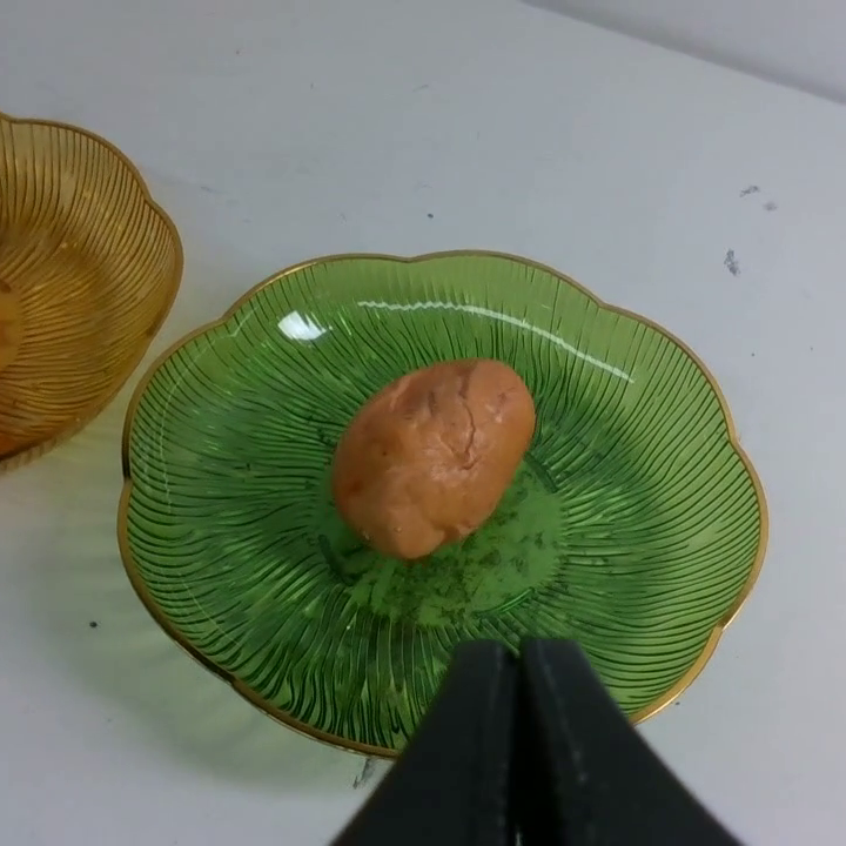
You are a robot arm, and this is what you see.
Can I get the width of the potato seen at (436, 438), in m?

About 0.062 m.

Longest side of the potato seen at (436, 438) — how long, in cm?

About 8.8 cm.

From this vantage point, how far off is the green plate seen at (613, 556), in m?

About 0.443 m.

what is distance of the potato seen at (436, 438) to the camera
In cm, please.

About 39.4 cm.

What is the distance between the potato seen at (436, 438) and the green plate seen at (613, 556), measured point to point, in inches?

About 3.9 in.

